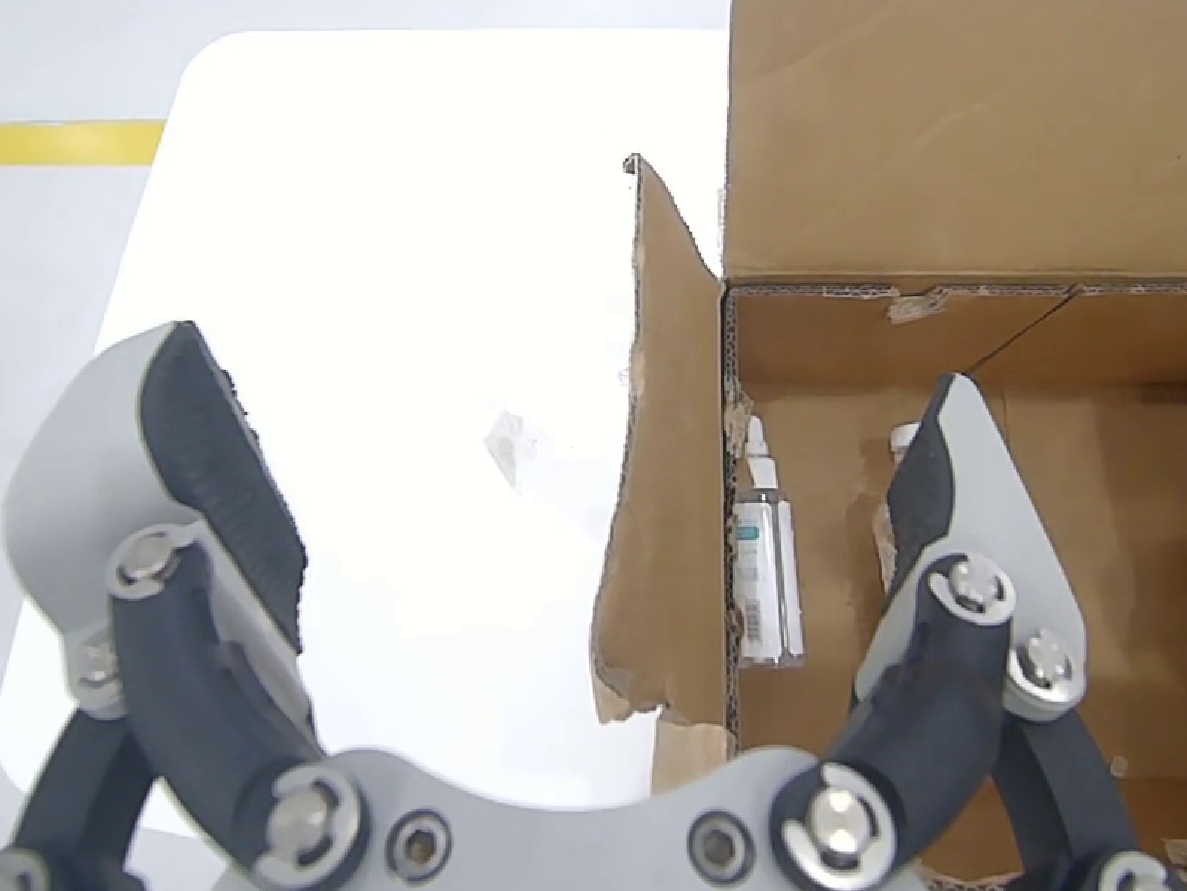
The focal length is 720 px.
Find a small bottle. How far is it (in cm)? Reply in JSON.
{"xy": [765, 527], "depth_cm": 39.9}
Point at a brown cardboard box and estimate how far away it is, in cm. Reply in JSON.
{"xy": [1169, 210], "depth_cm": 28.0}
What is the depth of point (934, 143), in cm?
28.1
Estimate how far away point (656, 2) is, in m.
1.300
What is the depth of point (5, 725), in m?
0.454
